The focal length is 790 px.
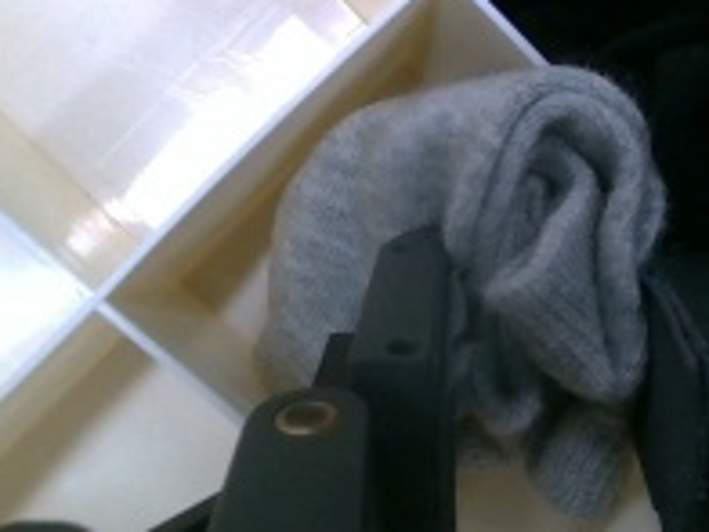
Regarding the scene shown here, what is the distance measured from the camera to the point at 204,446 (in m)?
0.14

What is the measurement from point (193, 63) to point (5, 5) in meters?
0.03

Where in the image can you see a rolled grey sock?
(511, 244)

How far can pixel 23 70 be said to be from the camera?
0.14 m

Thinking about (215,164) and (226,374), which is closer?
(226,374)

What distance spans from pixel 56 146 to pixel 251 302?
42 mm

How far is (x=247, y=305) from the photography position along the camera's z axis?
142 mm

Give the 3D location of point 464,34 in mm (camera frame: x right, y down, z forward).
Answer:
(15, -31, 105)

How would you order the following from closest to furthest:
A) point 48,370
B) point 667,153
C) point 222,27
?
point 667,153, point 48,370, point 222,27

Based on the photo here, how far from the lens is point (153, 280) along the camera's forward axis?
0.11 metres

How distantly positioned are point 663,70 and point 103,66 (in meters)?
0.10

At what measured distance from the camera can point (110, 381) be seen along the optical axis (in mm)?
141

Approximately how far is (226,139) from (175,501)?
0.06m

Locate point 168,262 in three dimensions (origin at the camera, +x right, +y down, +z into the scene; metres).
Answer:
(-0.025, -0.001, 0.114)

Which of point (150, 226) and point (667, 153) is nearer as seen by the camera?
point (667, 153)

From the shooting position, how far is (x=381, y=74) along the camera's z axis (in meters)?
0.12

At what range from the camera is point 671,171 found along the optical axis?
0.08 metres

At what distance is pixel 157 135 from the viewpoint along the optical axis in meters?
0.14
